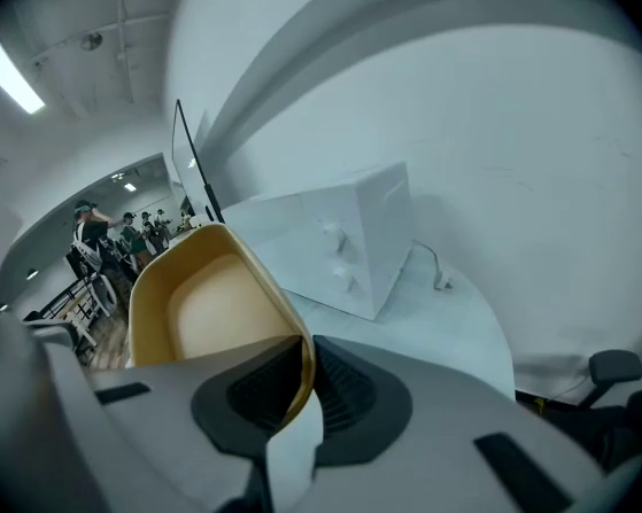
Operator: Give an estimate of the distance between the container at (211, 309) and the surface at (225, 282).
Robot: Approx. 1.1 inches
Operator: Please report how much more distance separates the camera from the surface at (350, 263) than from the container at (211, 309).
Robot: Approx. 4.9 inches
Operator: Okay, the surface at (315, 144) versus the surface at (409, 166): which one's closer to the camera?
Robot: The surface at (409, 166)
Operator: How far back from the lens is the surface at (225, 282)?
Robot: Approx. 5.9 inches
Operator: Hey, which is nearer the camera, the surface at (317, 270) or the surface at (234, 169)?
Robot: The surface at (317, 270)
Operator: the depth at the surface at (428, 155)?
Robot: Approx. 15.3 inches
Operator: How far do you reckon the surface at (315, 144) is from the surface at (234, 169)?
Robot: Approx. 34.3 inches
